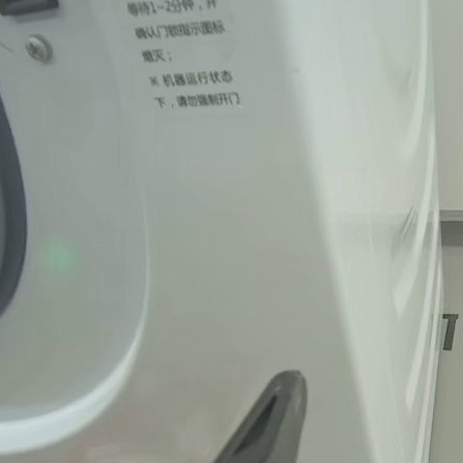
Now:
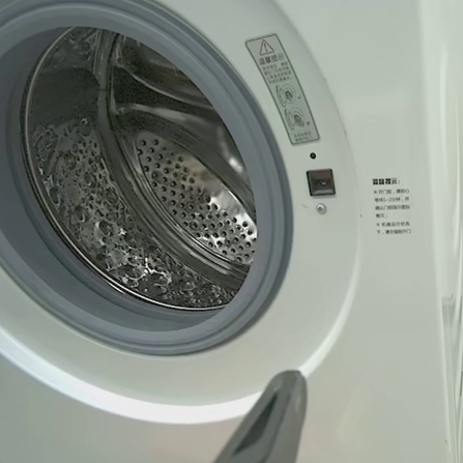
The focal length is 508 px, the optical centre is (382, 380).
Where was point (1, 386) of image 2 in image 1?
out of view
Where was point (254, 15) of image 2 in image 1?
out of view
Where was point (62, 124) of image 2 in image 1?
out of view
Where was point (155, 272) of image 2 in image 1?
out of view
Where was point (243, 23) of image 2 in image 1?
out of view
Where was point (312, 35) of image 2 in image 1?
out of view
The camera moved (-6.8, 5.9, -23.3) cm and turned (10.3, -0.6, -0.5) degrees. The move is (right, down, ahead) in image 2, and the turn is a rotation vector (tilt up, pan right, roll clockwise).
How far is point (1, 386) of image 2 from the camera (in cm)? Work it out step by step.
Same point in image 1: out of view, so can't triangulate
Estimated depth ≈ 57.4 cm
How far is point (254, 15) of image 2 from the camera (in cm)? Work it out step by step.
Same point in image 1: out of view, so can't triangulate
Estimated depth ≈ 36.3 cm
